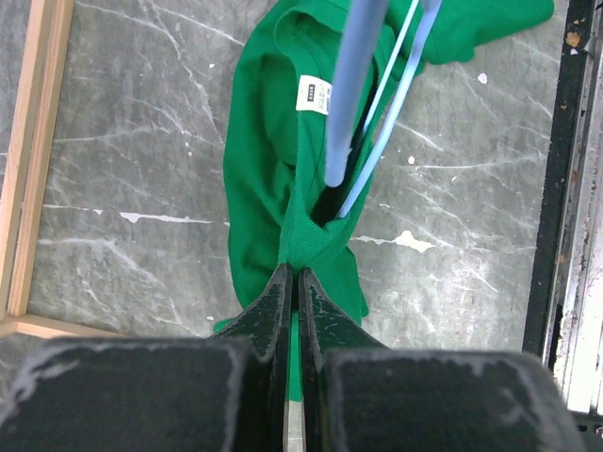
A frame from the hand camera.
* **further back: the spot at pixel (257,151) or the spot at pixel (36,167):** spot at pixel (36,167)
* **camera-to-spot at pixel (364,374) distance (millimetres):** 32
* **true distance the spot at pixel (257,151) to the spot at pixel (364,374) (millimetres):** 304
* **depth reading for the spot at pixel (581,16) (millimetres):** 370
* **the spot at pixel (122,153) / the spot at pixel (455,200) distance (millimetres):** 349
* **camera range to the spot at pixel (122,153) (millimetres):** 388
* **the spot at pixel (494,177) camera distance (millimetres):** 367
